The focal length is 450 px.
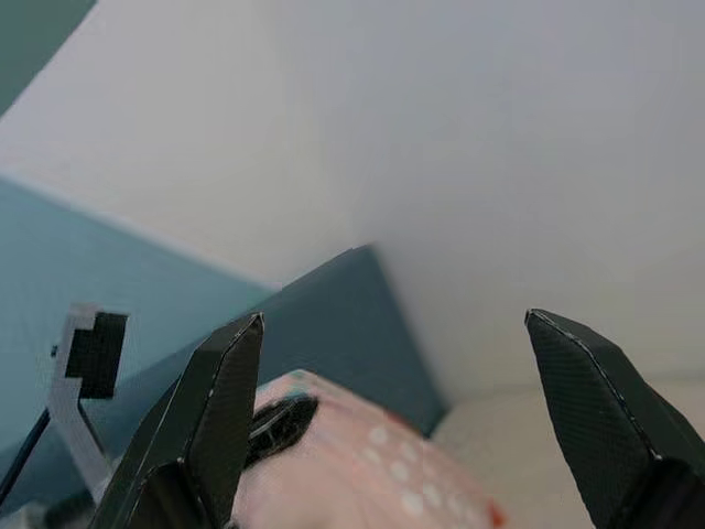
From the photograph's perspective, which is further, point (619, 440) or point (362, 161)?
point (362, 161)

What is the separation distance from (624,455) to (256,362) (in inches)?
2.94

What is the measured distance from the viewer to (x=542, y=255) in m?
0.835

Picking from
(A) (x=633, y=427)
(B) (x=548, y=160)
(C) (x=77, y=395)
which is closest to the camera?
(A) (x=633, y=427)

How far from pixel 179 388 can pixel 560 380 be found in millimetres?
78

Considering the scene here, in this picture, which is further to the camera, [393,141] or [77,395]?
[393,141]

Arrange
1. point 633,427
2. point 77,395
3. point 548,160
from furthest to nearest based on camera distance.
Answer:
point 548,160 > point 77,395 > point 633,427

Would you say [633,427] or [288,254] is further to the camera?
[288,254]

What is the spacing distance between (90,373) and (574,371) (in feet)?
0.664

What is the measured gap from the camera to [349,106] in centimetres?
90.5

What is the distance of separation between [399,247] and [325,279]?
0.700 ft

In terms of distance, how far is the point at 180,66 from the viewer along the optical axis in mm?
790

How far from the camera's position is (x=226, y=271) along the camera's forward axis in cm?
78.6

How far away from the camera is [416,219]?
926 millimetres

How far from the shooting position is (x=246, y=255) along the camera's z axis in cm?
81.8

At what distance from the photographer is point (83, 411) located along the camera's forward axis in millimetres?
201

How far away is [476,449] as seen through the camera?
2.848 feet

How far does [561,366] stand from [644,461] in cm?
2.8

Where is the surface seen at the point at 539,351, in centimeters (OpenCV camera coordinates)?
(4.6, 2.3, 10.9)

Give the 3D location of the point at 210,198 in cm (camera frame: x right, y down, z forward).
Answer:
(-25.2, -10.4, 79.2)

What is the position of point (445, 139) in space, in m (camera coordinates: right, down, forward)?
(0.176, -0.224, 0.847)

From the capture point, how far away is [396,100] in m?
0.861

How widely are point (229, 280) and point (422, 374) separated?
488mm
